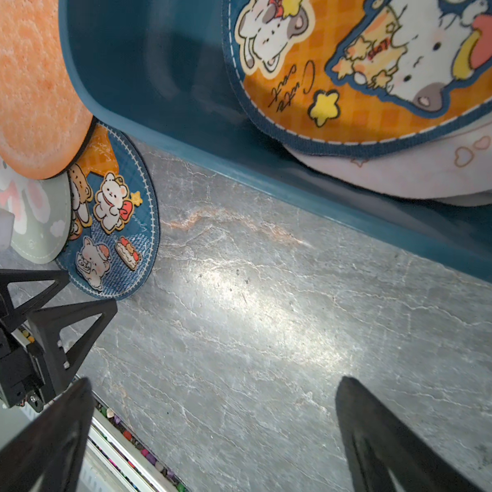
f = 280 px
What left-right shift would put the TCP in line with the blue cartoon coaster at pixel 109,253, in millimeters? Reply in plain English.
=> The TCP must translate sideways to align with the blue cartoon coaster at pixel 109,253, by 106 mm left.
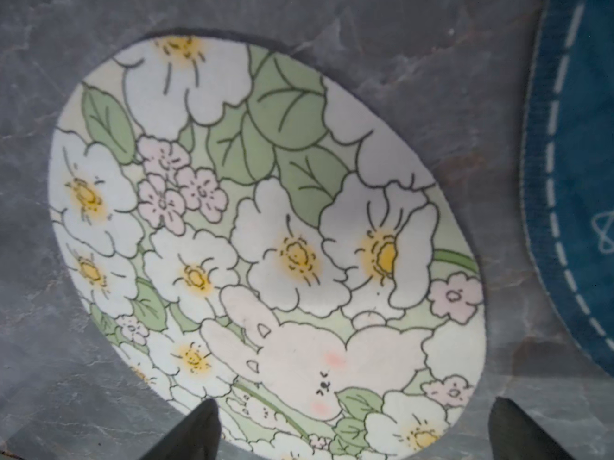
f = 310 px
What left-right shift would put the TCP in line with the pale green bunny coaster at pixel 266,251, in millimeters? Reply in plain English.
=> The TCP must translate sideways to align with the pale green bunny coaster at pixel 266,251, by 30 mm left.
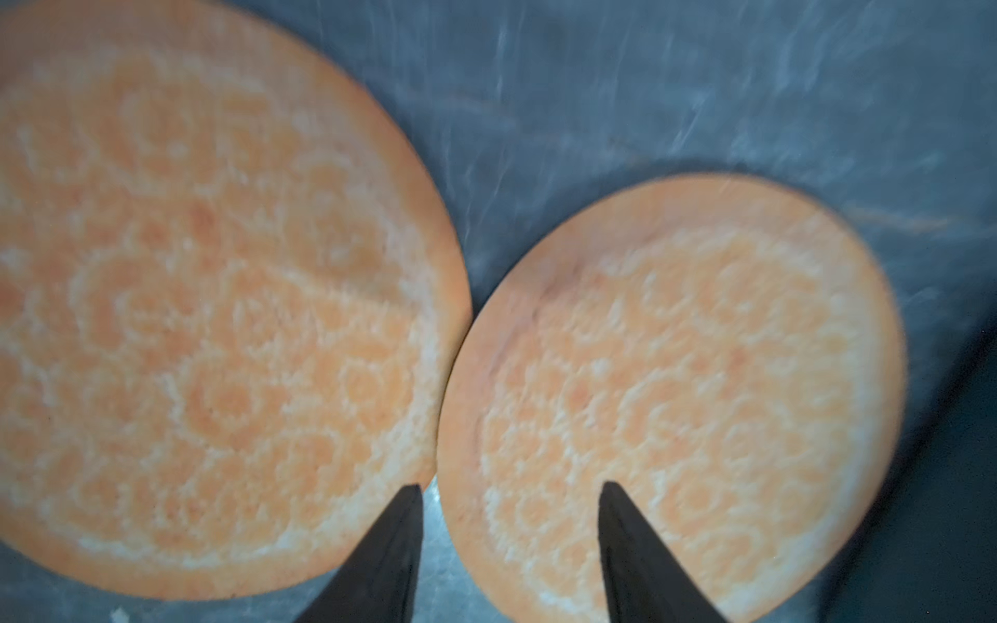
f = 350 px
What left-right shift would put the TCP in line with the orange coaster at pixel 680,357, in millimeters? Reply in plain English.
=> The TCP must translate sideways to align with the orange coaster at pixel 680,357, by 79 mm right.
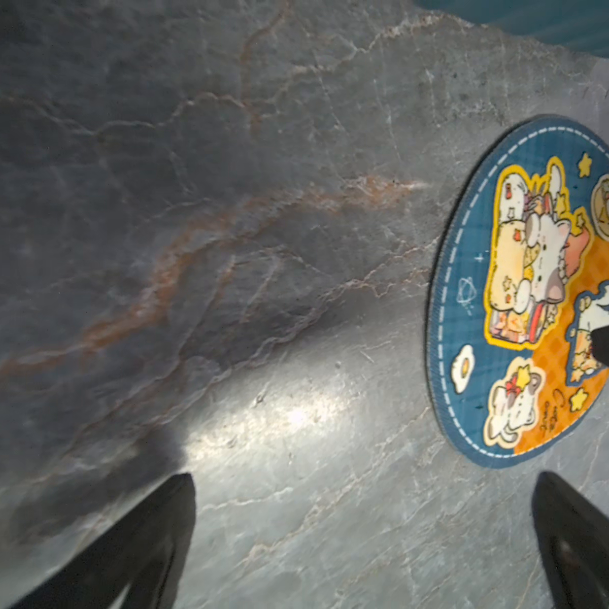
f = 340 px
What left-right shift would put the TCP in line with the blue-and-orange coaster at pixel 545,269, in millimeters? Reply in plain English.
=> The TCP must translate sideways to align with the blue-and-orange coaster at pixel 545,269, by 101 mm right.
